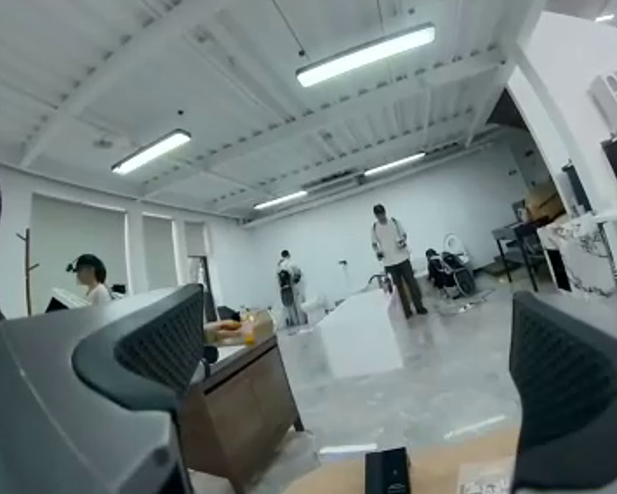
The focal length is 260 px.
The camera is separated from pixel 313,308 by 5.82 meters.
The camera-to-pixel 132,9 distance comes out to 1.11 meters.
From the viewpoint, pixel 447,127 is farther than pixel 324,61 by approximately 2.17 meters.
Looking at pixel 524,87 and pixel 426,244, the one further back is pixel 426,244.
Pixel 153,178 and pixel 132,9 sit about 2.94 meters from each other.
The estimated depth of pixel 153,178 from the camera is 3.77 meters.
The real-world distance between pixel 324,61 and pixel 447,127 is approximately 3.25 meters.
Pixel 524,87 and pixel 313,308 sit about 5.49 meters from each other.
